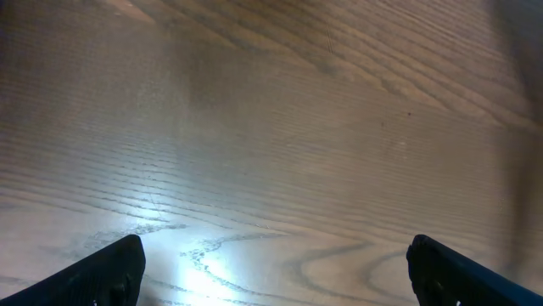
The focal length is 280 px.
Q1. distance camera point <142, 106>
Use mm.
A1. 252 millimeters

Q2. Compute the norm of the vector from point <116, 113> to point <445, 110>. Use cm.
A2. 37.0 centimeters

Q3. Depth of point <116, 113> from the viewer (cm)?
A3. 24.7 centimeters

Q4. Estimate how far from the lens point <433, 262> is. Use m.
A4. 0.079 meters

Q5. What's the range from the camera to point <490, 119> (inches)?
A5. 14.4 inches

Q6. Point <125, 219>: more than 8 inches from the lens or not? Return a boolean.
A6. true

